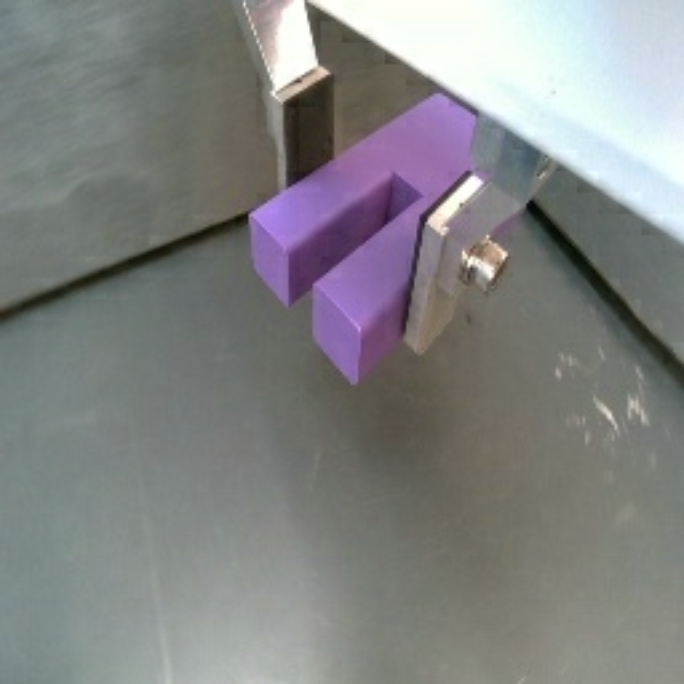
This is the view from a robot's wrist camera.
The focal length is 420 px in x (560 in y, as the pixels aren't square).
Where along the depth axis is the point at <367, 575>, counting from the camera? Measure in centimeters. 16.8 cm
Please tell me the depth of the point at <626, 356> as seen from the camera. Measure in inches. 8.4 in
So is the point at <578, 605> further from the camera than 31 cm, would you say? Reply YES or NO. NO
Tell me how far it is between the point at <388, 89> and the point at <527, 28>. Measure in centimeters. 23.3 cm
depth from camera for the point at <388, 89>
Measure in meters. 0.278 m
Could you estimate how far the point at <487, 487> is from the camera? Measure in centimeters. 18.4 cm
